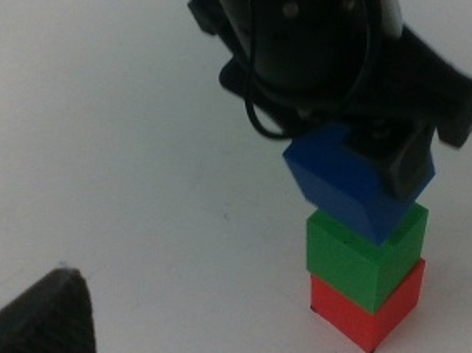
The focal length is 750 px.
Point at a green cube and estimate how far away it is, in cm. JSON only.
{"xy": [361, 268], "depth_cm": 41.1}
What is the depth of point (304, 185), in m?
0.378
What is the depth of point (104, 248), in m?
0.530
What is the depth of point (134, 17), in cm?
69.9
